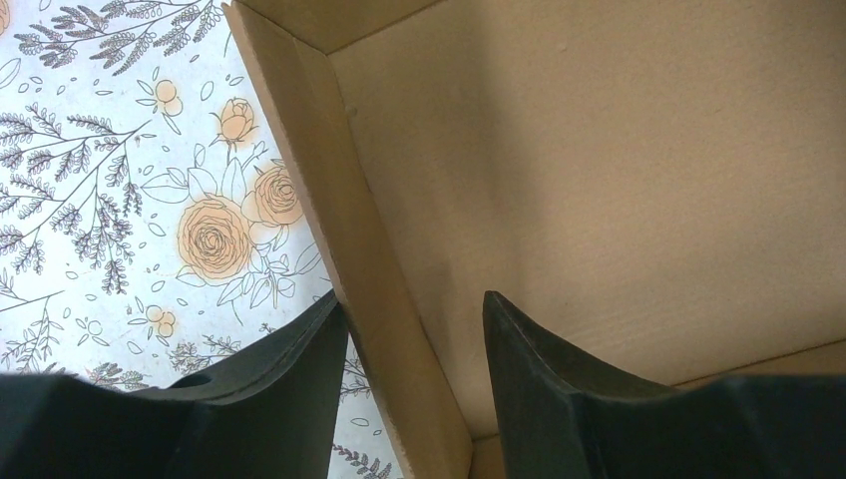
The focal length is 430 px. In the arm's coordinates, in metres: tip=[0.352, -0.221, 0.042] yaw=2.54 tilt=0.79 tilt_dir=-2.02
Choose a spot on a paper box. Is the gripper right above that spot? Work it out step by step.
Paper box: pixel (574, 154)
Spot straight below the gripper: (432, 280)
Offset right in the image: about 0.056 m
Offset up in the image: about 0.053 m
Image right, in the arm's axes = (cos(yaw), sin(yaw)) = (cos(2.54), sin(2.54)) = (-0.824, 0.566)
Image up, in the arm's axes = (-sin(yaw), cos(yaw)) = (-0.566, -0.824)
Move = offset right * image right + offset up * image up = 0.056 * (-0.824, 0.566) + 0.053 * (-0.566, -0.824) = (-0.076, -0.012) m
Target = tip + move = (0.352, -0.221) + (-0.076, -0.012) = (0.276, -0.233) m
Distance to move = sqrt((-0.076)^2 + (-0.012)^2) = 0.077 m
Lined up (within 0.02 m)? 0.077 >= 0.02, so no
